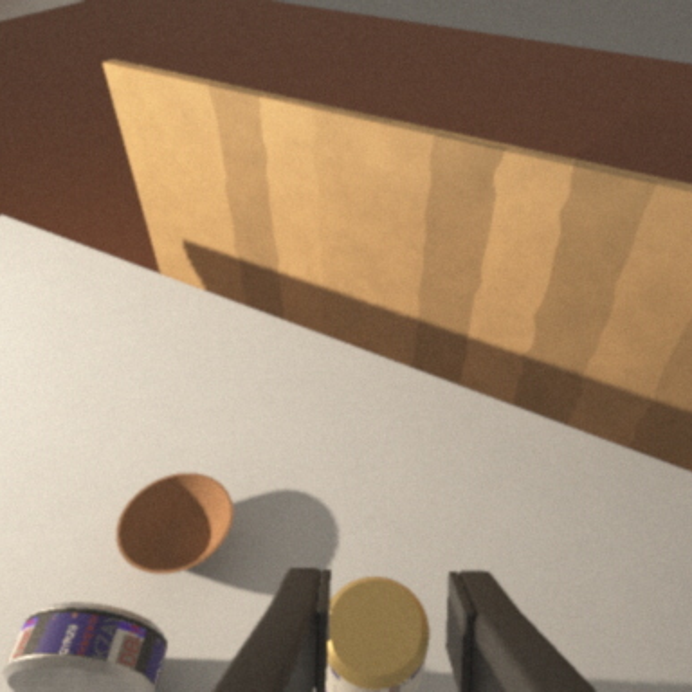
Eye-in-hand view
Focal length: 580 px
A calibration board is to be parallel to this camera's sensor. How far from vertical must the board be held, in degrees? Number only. 42
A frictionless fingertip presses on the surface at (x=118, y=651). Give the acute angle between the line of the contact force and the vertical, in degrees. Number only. 42
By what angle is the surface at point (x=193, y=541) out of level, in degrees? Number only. 0
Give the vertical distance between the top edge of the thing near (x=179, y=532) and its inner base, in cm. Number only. 2.9
